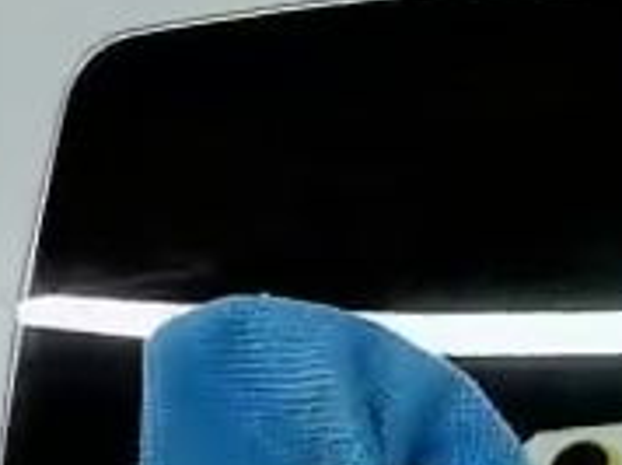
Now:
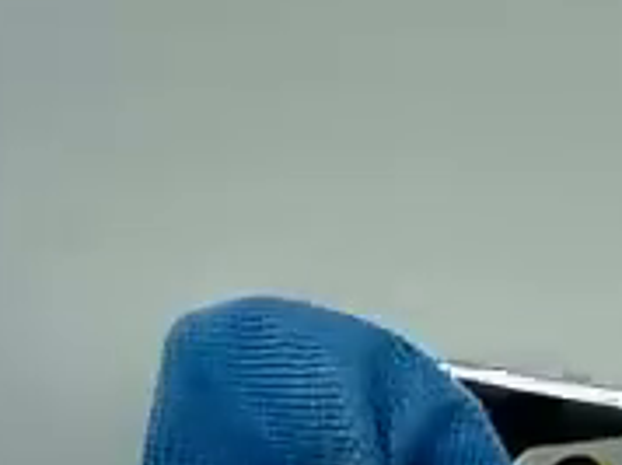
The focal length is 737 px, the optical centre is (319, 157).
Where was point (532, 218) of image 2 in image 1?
out of view
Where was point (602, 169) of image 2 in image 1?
out of view
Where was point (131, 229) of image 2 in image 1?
out of view
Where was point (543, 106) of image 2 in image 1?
out of view
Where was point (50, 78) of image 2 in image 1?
out of view
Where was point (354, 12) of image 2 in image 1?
out of view
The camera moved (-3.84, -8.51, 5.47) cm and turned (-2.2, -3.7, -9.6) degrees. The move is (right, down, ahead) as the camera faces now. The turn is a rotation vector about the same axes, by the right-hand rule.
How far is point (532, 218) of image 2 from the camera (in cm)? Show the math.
Match in image 1: out of view, so can't triangulate
Depth by eye ≈ 15.2 cm
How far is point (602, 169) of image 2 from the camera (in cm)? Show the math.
Match in image 1: out of view, so can't triangulate
Depth by eye ≈ 15.2 cm
